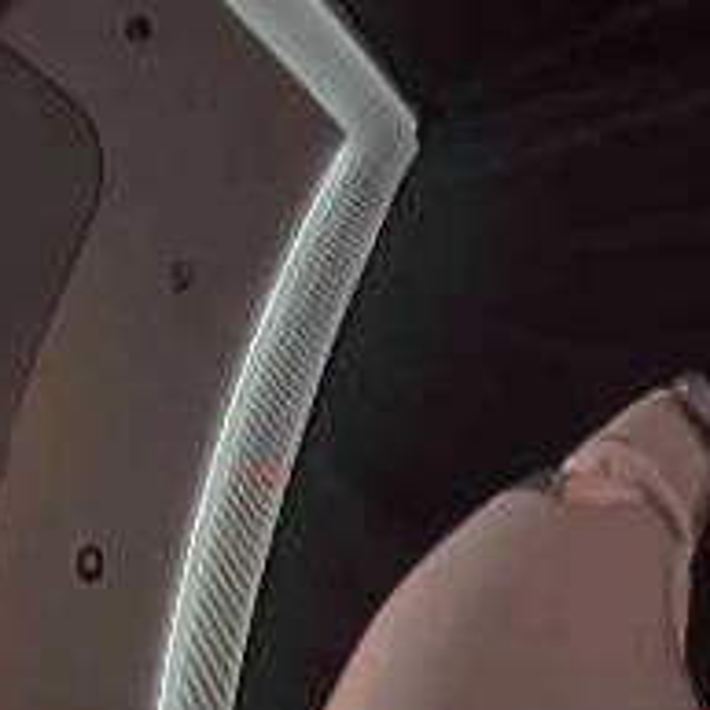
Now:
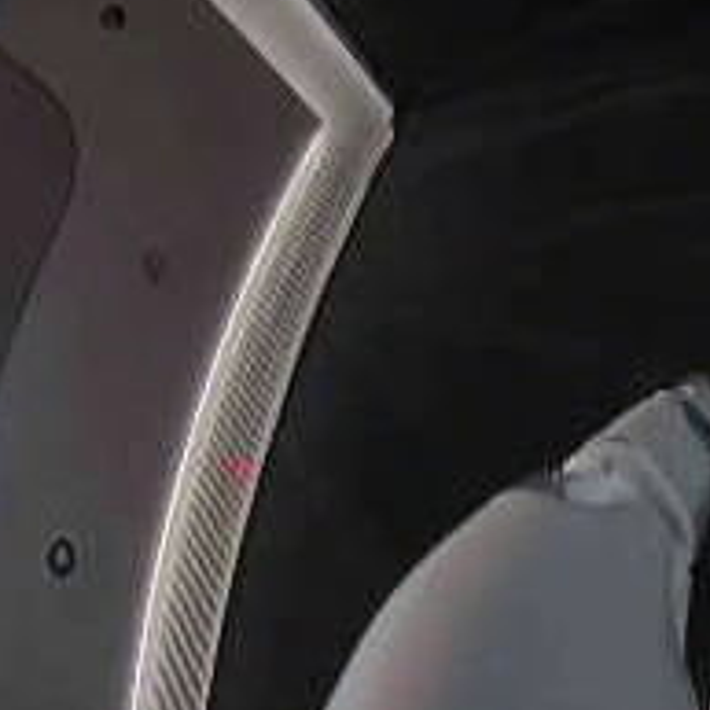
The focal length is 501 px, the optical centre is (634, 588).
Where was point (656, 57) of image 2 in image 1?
[678, 70]
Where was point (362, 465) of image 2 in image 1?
[389, 476]
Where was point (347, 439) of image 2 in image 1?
[374, 450]
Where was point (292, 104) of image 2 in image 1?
[316, 116]
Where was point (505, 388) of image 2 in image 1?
[532, 402]
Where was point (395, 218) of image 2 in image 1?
[420, 231]
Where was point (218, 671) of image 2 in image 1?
[245, 677]
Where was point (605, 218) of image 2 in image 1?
[630, 233]
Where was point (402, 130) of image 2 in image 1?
[426, 143]
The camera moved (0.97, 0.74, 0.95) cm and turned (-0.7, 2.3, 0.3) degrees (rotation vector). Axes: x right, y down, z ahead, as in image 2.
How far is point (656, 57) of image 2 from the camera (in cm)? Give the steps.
Same point in image 1: (678, 70)
Lens distortion: too large to triangulate
Depth by eye ≈ 88.1 cm
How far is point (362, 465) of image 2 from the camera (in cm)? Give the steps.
Same point in image 1: (389, 476)
Lens distortion: too large to triangulate
Depth by eye ≈ 94.2 cm
